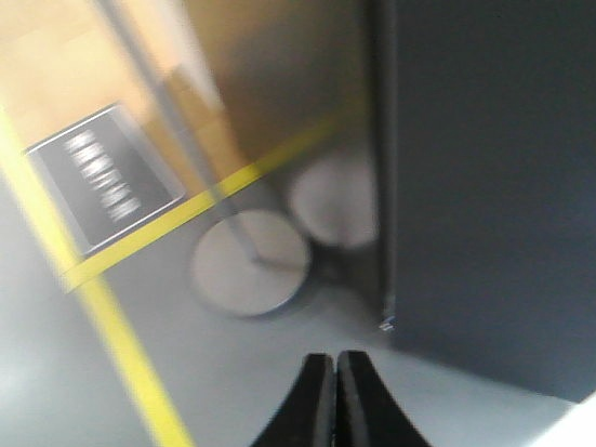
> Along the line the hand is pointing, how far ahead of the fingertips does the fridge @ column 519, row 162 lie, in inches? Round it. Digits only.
15
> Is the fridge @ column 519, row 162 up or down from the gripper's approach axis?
down
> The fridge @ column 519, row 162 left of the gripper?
No
